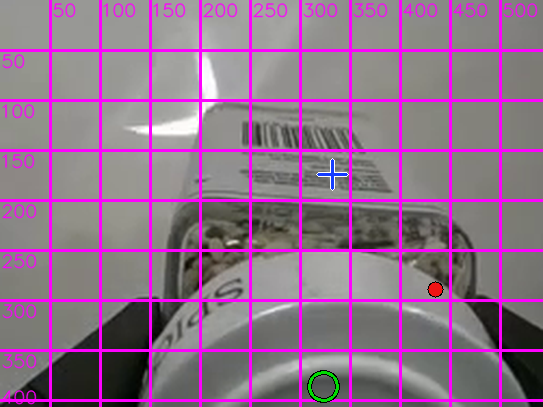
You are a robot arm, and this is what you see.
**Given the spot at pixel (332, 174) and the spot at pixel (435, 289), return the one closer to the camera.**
In the comparison between the spot at pixel (332, 174) and the spot at pixel (435, 289), the closer to the camera is the spot at pixel (435, 289).

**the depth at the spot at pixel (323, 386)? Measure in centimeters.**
The spot at pixel (323, 386) is at a depth of 7.2 cm.

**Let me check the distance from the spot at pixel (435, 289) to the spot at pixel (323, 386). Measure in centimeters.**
The direct distance between the spot at pixel (435, 289) and the spot at pixel (323, 386) works out to 1.9 cm.

